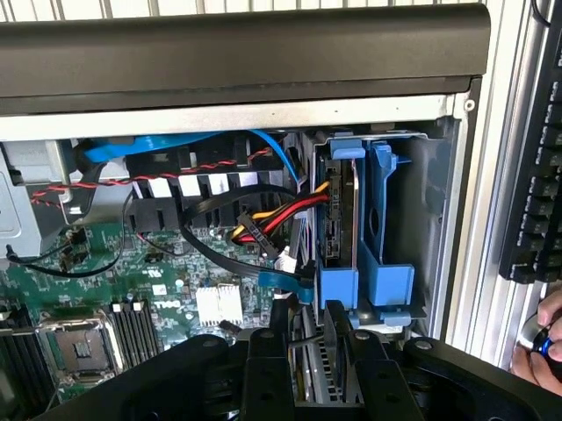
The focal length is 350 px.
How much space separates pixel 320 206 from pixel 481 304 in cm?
32.0

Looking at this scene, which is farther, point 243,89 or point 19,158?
point 19,158

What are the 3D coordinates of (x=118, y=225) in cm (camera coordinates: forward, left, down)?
(32.8, 15.4, 1.1)

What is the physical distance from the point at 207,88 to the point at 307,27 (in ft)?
0.162

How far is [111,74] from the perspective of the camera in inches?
5.71

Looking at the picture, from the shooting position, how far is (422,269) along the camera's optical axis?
211 mm

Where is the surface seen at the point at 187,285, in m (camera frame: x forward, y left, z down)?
(0.351, 0.095, 0.073)

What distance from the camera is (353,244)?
0.652 feet

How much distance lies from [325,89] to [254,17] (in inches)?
1.67

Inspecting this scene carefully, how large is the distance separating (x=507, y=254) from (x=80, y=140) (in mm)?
403

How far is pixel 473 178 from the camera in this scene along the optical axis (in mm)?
351

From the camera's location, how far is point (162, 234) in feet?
1.092

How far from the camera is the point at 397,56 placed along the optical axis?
0.481 ft

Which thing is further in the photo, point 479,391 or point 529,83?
point 529,83

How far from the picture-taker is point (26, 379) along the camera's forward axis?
382 mm

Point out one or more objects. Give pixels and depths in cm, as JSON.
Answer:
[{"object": "disk", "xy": [334, 215], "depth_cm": 17.8}, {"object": "keyboard", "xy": [535, 175], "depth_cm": 32.6}]

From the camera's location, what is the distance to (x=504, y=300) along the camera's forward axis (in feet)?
1.319

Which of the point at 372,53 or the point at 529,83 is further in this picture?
the point at 529,83
